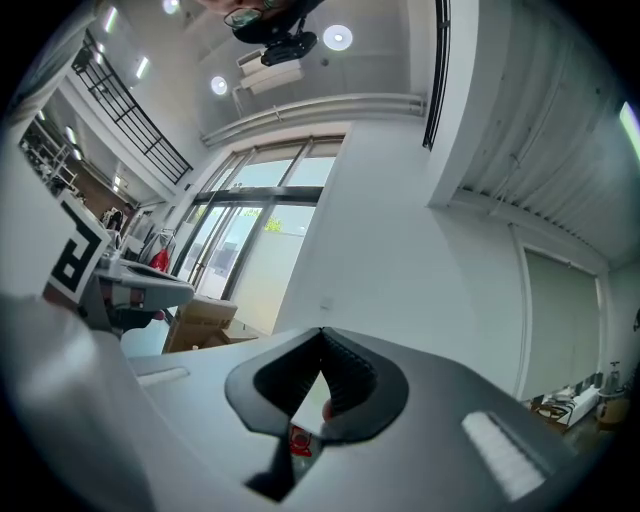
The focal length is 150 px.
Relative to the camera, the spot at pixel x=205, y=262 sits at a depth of 2.1 m.
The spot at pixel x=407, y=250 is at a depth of 1.2 m.
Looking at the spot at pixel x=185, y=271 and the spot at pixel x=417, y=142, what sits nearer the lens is the spot at pixel x=417, y=142.
